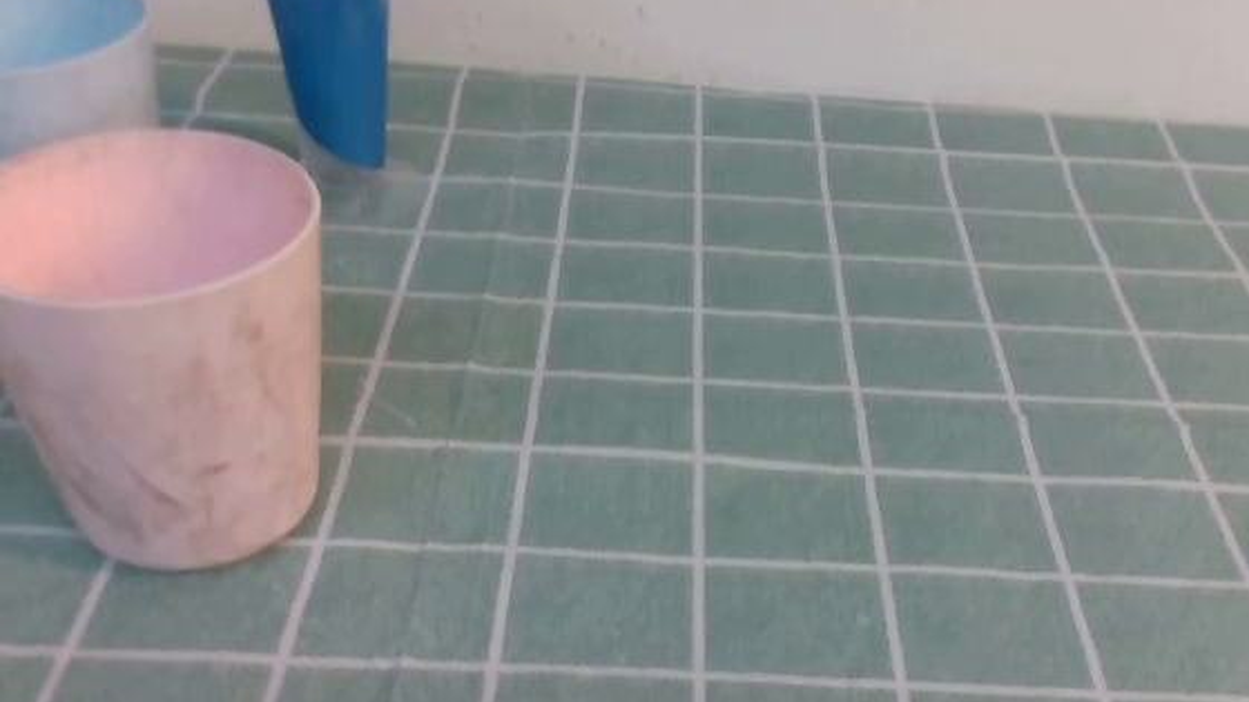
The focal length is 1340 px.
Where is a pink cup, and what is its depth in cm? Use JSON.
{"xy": [163, 342], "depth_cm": 25.9}
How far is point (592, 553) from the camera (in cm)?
32.8
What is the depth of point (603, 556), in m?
0.33
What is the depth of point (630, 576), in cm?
32.8
